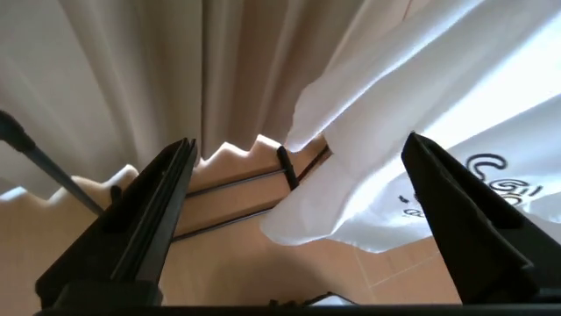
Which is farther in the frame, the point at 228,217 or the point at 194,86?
the point at 228,217

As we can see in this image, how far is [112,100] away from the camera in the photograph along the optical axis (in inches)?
29.98

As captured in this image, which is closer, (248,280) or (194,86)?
(194,86)

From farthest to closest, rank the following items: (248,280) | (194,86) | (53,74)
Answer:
(248,280) → (194,86) → (53,74)

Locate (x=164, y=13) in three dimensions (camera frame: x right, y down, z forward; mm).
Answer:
(-232, -299, 584)

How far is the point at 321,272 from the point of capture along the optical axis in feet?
3.986

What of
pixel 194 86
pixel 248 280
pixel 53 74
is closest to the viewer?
pixel 53 74

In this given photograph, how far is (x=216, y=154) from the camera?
136.1 cm

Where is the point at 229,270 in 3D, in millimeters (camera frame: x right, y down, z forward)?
(-192, 450, 1143)

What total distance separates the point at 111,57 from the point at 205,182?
0.739 metres

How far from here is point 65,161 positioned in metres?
0.923

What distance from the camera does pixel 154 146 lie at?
1049 millimetres

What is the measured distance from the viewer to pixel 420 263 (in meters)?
1.328

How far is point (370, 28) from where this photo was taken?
2.629ft

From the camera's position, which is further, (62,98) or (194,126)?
(194,126)

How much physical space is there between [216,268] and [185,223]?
0.222 metres

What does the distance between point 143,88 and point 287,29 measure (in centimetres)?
41.2

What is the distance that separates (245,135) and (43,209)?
2.735 feet

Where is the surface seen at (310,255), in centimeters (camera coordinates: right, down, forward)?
(14.7, 42.3, 124.1)

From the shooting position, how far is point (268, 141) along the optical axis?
1.416 meters

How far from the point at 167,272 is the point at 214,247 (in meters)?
0.194

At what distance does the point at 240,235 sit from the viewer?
1.219 metres

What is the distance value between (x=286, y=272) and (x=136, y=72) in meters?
0.925
